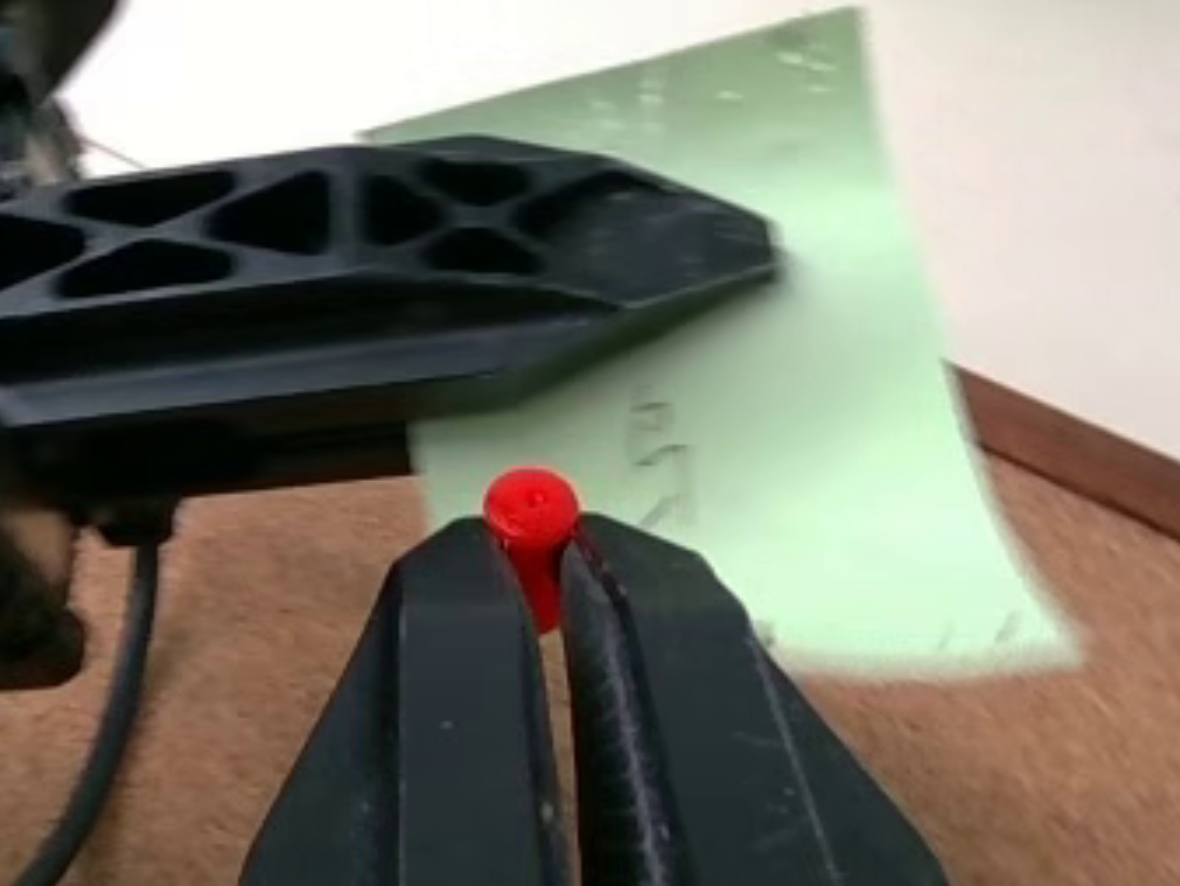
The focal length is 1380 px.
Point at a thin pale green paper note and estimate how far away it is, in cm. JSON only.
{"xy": [782, 435], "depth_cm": 13.0}
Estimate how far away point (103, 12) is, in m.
0.19
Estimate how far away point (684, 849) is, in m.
0.06
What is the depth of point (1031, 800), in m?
0.21
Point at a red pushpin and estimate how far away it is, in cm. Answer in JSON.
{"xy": [526, 506], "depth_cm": 10.3}
